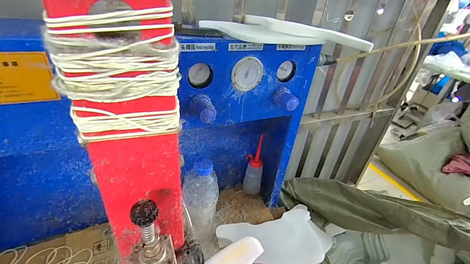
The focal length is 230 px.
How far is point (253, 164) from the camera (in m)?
0.634
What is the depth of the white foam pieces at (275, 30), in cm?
40.4
